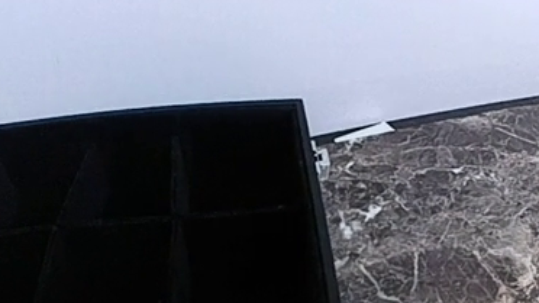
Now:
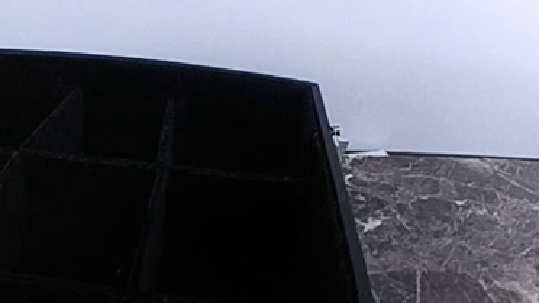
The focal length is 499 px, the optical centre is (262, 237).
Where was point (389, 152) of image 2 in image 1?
[390, 124]
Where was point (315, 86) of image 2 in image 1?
[299, 102]
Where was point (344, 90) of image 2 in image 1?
[338, 79]
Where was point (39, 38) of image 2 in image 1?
[48, 103]
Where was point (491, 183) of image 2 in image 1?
[490, 140]
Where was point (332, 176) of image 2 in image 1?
[314, 210]
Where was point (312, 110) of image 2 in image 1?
[297, 133]
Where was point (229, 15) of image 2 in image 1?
[212, 44]
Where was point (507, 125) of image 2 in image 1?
[504, 73]
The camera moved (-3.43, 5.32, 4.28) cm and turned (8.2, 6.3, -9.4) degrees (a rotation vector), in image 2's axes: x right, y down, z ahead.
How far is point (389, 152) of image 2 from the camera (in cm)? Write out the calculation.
Same point in image 1: (390, 124)
Lens distortion: small
Corrected for the turn = (390, 124) rotated by (-8.2, -6.3, 9.4) degrees = (341, 216)
Disparity in y = 216 − 152 = 64 px
Pixels from centre = 216 − 237 = -21 px
Depth = (focal length × move down − pixels from centre × move ahead) / disparity = (499 × 5.32 − (-21) × 4.28) / 64 = (2654.68 − (-89.88)) / 64 = 2744.56 / 64 = 42.9 cm
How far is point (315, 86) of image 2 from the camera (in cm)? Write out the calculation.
Same point in image 1: (299, 102)
Lens distortion: small
Corrected for the turn = (299, 102) rotated by (-8.2, -6.3, 9.4) degrees = (259, 180)
Disparity in y = 180 − 86 = 94 px
Pixels from centre = 180 − 237 = -57 px
Depth = (focal length × move down − pixels from centre × move ahead) / disparity = (499 × 5.32 − (-57) × 4.28) / 94 = (2654.68 − (-243.96)) / 94 = 2898.64 / 94 = 30.8 cm
